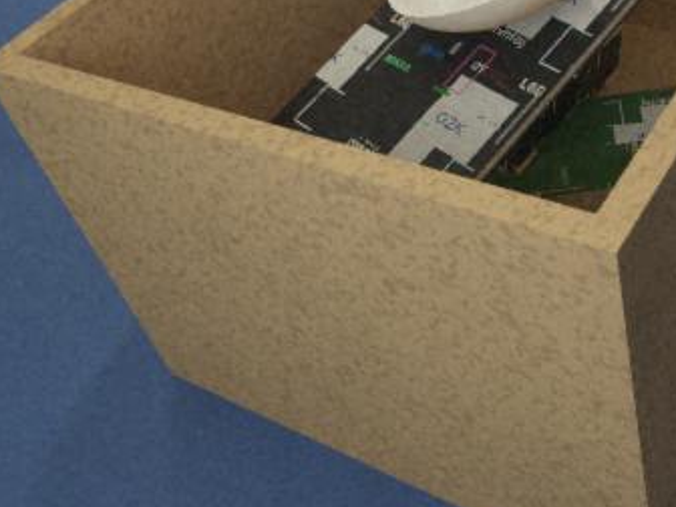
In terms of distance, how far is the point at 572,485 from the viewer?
40.0 centimetres

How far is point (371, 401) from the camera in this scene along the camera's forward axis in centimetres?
45.9

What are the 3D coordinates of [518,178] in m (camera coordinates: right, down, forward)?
(0.110, -0.045, 0.601)

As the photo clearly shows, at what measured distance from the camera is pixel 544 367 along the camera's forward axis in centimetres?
34.7

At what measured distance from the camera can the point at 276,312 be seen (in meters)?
0.451

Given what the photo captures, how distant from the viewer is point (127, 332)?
0.634 meters

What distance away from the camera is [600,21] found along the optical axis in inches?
19.51

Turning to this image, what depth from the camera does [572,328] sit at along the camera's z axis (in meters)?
0.319

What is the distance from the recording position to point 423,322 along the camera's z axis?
377 mm

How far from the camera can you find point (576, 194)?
0.605 metres

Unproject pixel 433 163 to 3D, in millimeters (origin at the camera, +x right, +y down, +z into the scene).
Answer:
(48, -44, 492)

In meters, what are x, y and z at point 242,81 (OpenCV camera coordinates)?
(-0.051, -0.095, 0.559)
